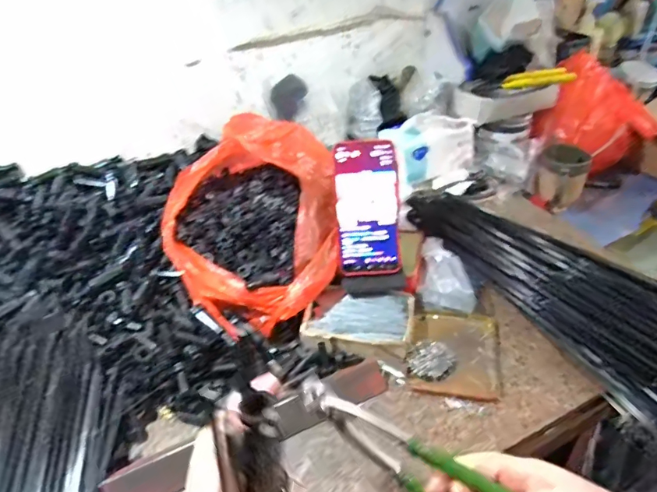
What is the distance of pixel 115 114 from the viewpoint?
785 mm

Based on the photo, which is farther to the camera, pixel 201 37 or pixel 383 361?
pixel 201 37

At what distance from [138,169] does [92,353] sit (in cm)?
35.1

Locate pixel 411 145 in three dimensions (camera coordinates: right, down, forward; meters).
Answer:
(0.141, -0.169, 0.781)

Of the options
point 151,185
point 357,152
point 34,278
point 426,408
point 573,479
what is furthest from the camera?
point 151,185

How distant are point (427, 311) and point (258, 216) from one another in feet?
0.823

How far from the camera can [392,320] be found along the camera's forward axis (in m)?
0.560

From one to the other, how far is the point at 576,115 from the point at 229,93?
65.1 cm

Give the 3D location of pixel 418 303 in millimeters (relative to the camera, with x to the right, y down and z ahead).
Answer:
(118, 75, 602)

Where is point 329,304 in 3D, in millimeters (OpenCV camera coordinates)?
(2, 74, 583)

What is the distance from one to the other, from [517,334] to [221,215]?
0.408 metres

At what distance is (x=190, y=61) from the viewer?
2.535 feet

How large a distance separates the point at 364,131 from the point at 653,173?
25.92 inches

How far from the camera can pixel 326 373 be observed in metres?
0.536

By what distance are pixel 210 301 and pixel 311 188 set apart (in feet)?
0.599

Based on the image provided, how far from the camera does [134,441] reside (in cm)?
48.3

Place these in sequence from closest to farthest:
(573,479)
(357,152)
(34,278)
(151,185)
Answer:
1. (573,479)
2. (357,152)
3. (34,278)
4. (151,185)

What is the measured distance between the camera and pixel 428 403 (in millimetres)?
499

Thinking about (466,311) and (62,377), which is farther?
(466,311)

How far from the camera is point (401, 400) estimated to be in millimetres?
503

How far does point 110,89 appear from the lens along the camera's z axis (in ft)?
2.513

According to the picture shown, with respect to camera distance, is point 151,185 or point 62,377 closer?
point 62,377

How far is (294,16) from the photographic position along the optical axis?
0.789 meters
